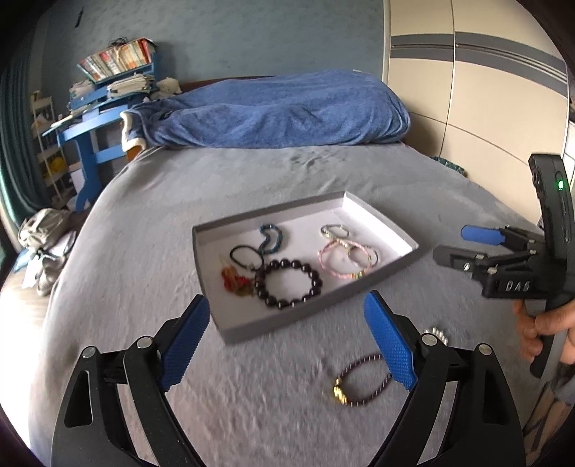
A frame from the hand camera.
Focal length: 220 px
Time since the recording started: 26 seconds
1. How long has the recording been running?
26 seconds
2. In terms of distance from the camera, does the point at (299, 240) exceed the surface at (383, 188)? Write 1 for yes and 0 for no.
0
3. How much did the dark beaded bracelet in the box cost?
The photo can't tell me what it cost.
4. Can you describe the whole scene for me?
A bedroom is seen from above a bed with a grey cover, where a shallow white box holds several bracelets and more jewellery lies loose nearby. A bunched-up blue blanket is at the far end of the bed, with a small blue shelf of books behind it on the left. Black gripper arms with blue tips reach in from the bottom, and a hand holds another one at the right.
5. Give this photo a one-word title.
Bracelets
